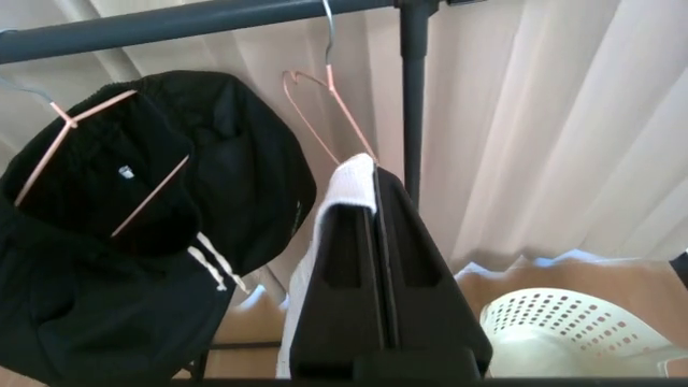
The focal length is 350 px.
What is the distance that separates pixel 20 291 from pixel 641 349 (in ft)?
4.17

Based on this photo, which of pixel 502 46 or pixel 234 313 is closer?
pixel 502 46

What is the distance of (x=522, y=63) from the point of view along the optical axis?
2.123 feet

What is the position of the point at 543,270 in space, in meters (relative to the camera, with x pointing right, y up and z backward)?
(0.791, -0.295, -1.355)

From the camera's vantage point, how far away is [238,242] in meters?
0.60

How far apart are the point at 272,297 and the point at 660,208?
4.207 feet

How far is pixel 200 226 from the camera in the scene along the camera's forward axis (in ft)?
1.69

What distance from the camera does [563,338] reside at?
1.11m

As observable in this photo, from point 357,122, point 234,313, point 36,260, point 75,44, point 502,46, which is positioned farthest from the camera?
point 234,313

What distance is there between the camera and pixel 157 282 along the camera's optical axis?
0.50m

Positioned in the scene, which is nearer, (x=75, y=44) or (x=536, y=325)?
(x=75, y=44)

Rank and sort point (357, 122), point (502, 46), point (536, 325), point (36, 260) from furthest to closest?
point (536, 325), point (357, 122), point (502, 46), point (36, 260)

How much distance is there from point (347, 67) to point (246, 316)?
44.06 inches

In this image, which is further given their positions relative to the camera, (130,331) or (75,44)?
(130,331)

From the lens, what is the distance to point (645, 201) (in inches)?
39.08

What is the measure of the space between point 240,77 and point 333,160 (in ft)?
0.96

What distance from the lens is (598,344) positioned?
1.01 metres

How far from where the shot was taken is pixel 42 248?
1.238ft

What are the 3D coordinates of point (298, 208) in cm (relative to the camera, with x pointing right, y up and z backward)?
(-8.1, -2.5, -66.5)

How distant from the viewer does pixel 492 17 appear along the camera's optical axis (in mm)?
579

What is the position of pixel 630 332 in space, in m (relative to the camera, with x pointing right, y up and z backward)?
(0.763, -0.363, -0.909)

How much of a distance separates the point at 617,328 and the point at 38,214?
126.9 centimetres

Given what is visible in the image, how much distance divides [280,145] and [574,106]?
613 millimetres
